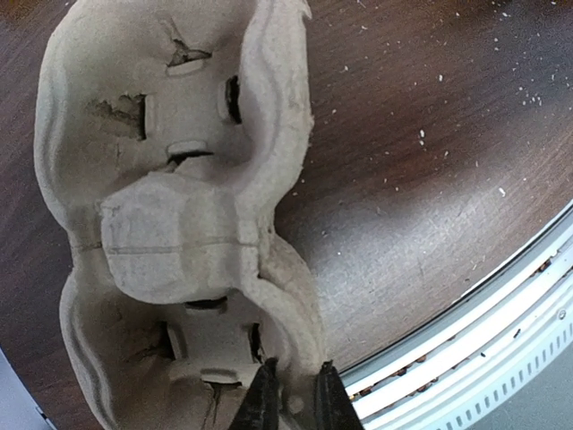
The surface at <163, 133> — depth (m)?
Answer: About 0.120 meters
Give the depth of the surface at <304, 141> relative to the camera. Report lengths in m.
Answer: About 0.078 meters
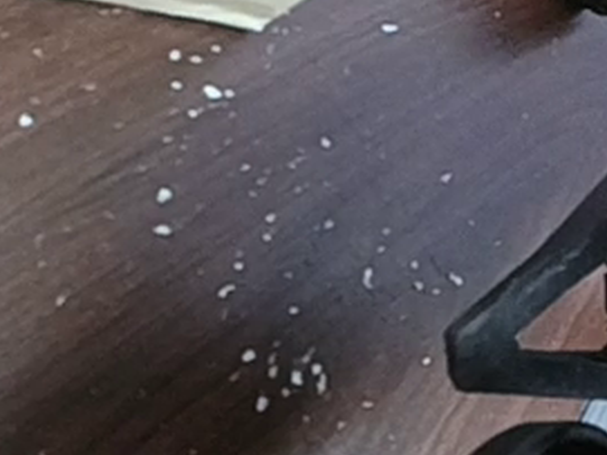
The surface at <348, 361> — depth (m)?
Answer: About 0.222 meters
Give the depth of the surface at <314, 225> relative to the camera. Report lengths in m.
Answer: About 0.232 meters
